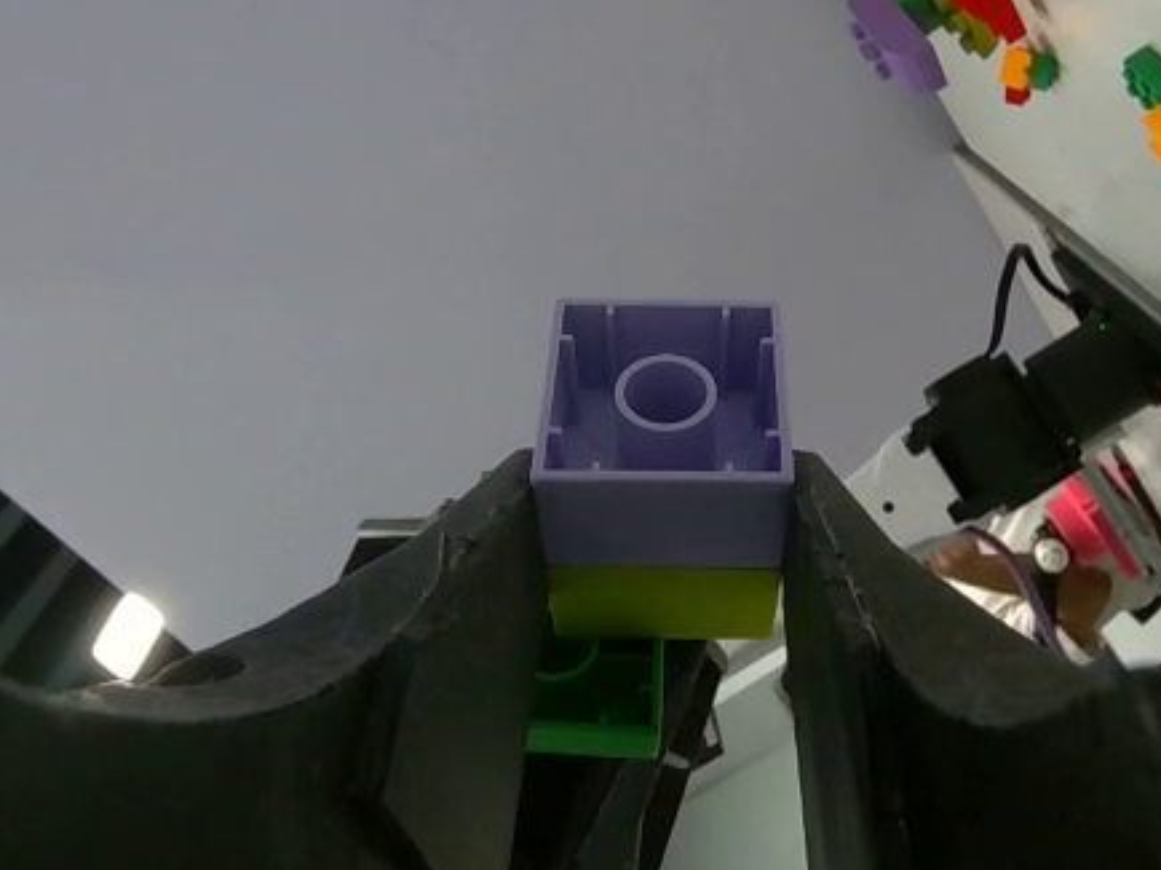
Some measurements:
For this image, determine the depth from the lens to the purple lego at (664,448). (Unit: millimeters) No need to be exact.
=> roughly 134 mm
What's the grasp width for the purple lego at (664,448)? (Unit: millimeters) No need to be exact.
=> roughly 31 mm
